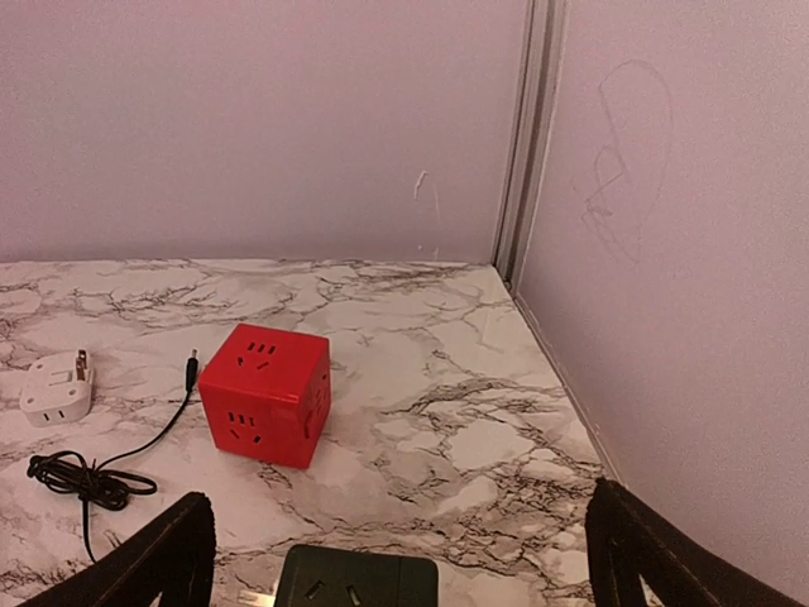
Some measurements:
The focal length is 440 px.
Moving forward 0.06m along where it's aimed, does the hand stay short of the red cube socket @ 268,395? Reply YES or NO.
YES
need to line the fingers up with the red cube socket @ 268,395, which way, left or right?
left
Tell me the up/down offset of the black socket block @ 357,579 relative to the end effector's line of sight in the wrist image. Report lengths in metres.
0.059m down
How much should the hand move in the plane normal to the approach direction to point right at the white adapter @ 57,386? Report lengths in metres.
0.242m left and 0.075m down
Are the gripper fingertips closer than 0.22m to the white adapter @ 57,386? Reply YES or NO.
NO
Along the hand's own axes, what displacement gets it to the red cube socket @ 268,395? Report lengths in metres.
0.064m left, 0.047m down and 0.106m forward
